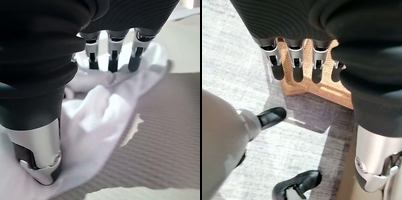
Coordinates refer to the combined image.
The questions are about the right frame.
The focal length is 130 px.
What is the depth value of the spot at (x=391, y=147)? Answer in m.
approx. 0.080 m
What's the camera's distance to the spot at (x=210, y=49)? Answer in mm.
approx. 555 mm
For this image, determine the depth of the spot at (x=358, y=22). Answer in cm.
approx. 5.4 cm
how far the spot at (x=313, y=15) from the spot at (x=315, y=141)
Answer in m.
approx. 0.555 m
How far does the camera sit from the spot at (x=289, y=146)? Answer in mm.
approx. 544 mm
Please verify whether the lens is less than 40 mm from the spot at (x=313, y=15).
no
